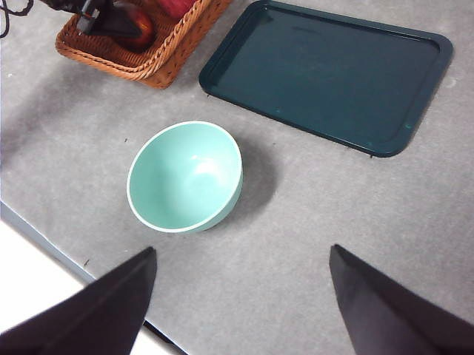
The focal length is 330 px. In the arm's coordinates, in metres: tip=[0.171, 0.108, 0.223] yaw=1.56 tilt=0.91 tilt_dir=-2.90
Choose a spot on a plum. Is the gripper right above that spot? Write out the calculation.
Plum: pixel (137, 25)
Spot straight below the gripper: (311, 317)
Gap right in the picture ≈ -0.192 m
Gap up in the picture ≈ 0.362 m
Picture right, in the arm's axes = (cos(yaw), sin(yaw)) = (cos(1.56), sin(1.56)) = (0.011, 1.000)
Picture up, in the arm's axes = (-sin(yaw), cos(yaw)) = (-1.000, 0.011)
Move = gap right × picture right + gap up × picture up = -0.192 × (0.011, 1.000) + 0.362 × (-1.000, 0.011) = (-0.364, -0.188) m
Target = tip + move = (0.171, 0.108) + (-0.364, -0.188) = (-0.193, -0.080) m
Length of the move = √((-0.364)² + (-0.188)²) = 0.410 m
Lined up (within 0.02 m)? 0.410 ≥ 0.02, so no
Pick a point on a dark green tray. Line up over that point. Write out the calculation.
Dark green tray: pixel (326, 74)
Spot straight below the gripper: (311, 317)
Gap right in the picture ≈ 0.042 m
Gap up in the picture ≈ 0.264 m
Picture right, in the arm's axes = (cos(yaw), sin(yaw)) = (cos(1.56), sin(1.56)) = (0.011, 1.000)
Picture up, in the arm's axes = (-sin(yaw), cos(yaw)) = (-1.000, 0.011)
Move = gap right × picture right + gap up × picture up = 0.042 × (0.011, 1.000) + 0.264 × (-1.000, 0.011) = (-0.264, 0.045) m
Target = tip + move = (0.171, 0.108) + (-0.264, 0.045) = (-0.093, 0.153) m
Length of the move = √((-0.264)² + 0.045²) = 0.268 m
Already lined up (within 0.02 m)? 0.268 ≥ 0.02, so no
